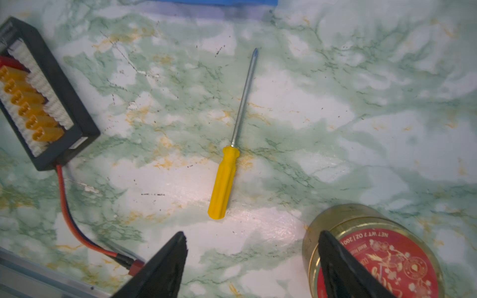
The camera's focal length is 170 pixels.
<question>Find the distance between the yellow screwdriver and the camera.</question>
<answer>Approx. 6.4 inches.</answer>
